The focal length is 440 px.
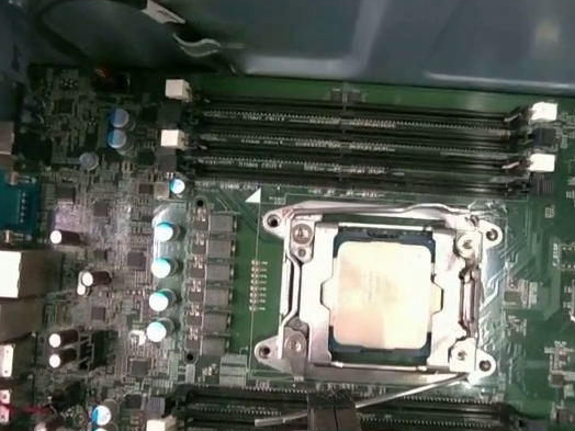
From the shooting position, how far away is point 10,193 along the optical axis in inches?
7.28

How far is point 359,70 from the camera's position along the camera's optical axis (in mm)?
185

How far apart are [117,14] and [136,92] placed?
0.146 ft

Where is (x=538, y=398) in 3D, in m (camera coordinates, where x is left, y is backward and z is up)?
(-0.108, -0.178, -0.079)

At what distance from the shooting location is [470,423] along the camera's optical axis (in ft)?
0.572

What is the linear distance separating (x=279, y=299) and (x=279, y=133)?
7.1cm

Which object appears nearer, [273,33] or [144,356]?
[273,33]

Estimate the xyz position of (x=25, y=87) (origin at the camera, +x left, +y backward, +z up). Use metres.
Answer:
(0.113, -0.194, 0.055)

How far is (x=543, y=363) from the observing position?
179mm

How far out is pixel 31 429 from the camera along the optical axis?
18.3 cm

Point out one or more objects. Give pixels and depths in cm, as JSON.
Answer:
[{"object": "green motherboard", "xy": [232, 115], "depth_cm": 19.1}, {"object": "cpu", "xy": [384, 292], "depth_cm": 17.6}]

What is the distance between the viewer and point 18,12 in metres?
0.149

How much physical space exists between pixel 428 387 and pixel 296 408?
5.6 centimetres

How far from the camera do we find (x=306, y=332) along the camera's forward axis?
0.180m

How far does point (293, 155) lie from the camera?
0.187 metres

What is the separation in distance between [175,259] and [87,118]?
0.239ft

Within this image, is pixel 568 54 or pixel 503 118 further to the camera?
pixel 503 118
